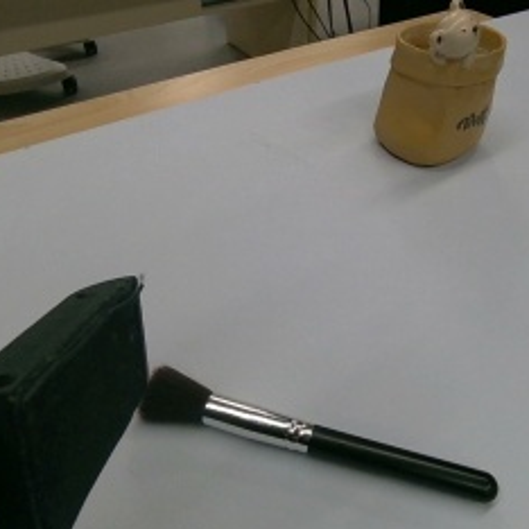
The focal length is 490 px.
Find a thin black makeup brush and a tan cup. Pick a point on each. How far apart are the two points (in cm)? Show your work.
Thin black makeup brush: at (179, 401), depth: about 20.4 cm
Tan cup: at (437, 96), depth: about 31.7 cm
Difference across the image: about 21.7 cm
Depth difference = 31.7 - 20.4 = 11.3 cm
Straight-line distance = sqrt(difference across the image^2 + depth difference^2) = sqrt(21.7^2 + 11.3^2) = 24.5 cm
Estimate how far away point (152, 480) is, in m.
0.19
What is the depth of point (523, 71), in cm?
48.2
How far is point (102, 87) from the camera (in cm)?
173.6
